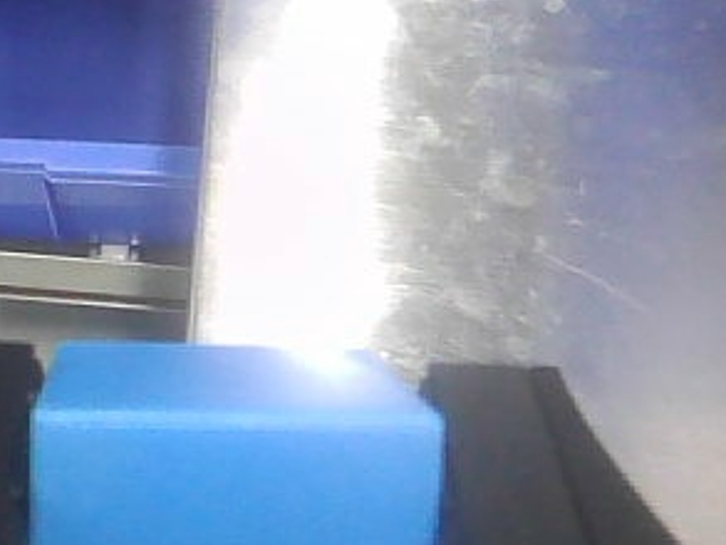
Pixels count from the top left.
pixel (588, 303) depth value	29.3cm
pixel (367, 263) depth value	28.9cm
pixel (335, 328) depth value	28.0cm
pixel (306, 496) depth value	9.7cm
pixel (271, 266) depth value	28.5cm
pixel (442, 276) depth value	29.0cm
